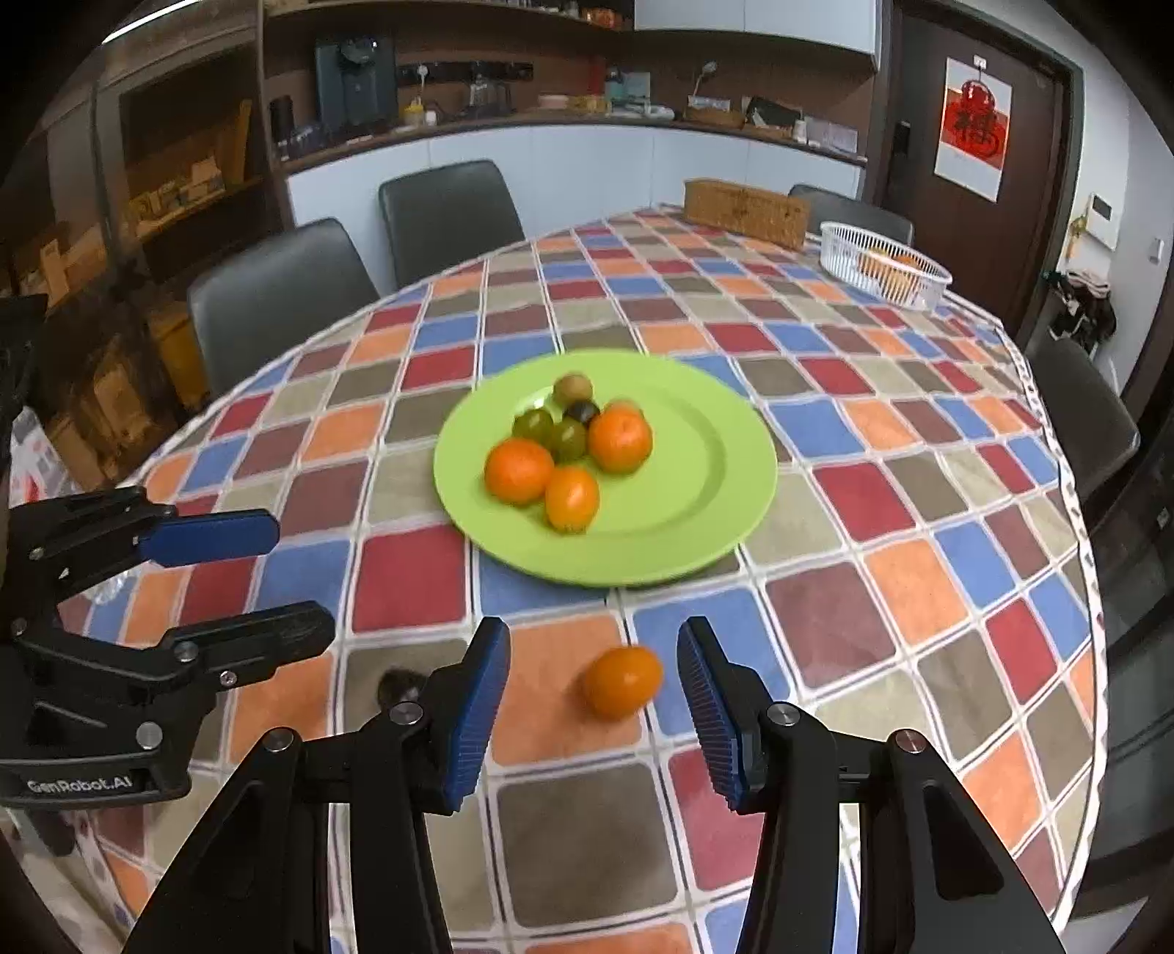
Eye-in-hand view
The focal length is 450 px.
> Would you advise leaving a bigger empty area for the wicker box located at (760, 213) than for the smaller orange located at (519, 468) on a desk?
Yes.
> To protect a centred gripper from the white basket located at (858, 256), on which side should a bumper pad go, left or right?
Right.
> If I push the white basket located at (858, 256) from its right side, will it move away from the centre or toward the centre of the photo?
Toward the centre.
